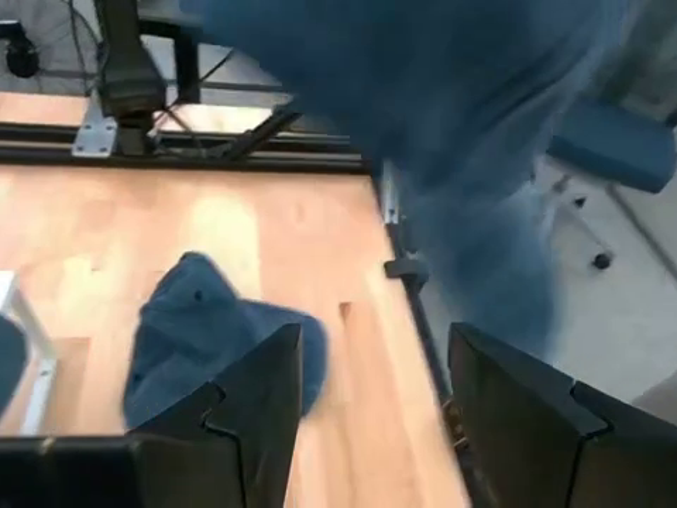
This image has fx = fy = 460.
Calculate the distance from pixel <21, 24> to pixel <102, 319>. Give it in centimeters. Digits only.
174.8
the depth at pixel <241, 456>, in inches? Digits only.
2.4
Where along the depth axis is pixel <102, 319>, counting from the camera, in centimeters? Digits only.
50.3
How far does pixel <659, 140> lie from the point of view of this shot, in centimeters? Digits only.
165.8
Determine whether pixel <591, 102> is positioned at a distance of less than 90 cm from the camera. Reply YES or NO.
NO
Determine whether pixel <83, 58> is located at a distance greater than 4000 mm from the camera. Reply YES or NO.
NO
